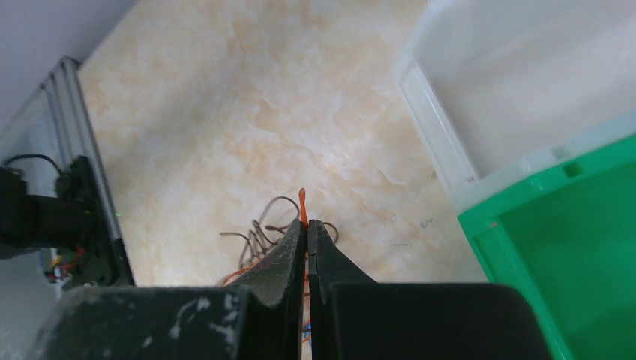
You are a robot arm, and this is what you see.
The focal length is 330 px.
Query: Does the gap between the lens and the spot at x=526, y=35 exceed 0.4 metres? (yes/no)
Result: no
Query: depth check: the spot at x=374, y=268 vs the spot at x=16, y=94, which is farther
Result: the spot at x=16, y=94
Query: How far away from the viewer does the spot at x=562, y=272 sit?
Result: 0.205 metres
